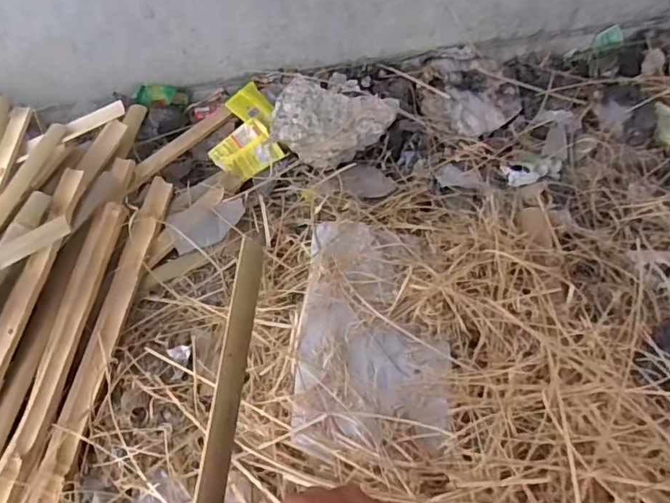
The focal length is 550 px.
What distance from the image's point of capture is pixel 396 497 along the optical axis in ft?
2.12

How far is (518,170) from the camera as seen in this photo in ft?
3.58

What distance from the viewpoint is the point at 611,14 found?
1.27 m

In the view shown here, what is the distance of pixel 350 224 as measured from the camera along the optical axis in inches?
33.96

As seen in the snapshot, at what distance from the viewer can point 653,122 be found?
3.846 feet

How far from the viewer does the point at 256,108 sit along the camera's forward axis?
43.19 inches

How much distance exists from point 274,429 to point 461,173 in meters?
0.61

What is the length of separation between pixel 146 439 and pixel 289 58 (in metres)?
0.78

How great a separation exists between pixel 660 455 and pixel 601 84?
0.80 meters

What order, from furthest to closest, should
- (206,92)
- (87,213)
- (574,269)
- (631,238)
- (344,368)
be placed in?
1. (206,92)
2. (631,238)
3. (574,269)
4. (87,213)
5. (344,368)

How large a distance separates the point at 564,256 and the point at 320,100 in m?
0.49

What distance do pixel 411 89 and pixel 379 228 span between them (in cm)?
40.5

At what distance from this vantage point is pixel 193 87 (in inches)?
43.58

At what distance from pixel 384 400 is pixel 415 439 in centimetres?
5.6

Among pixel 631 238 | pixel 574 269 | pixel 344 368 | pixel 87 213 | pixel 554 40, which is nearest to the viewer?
pixel 344 368

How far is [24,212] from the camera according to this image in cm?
73.6

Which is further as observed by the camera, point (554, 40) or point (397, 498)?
point (554, 40)

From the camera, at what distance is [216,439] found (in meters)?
0.35

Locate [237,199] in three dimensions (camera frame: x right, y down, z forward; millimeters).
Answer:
(-176, -93, 956)

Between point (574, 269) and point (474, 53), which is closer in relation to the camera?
point (574, 269)

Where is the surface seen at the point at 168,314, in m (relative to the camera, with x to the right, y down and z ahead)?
(-0.271, 0.101, 0.853)

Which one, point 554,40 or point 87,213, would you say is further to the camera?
point 554,40

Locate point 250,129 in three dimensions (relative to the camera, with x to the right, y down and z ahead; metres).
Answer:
(-0.170, -0.238, 1.054)
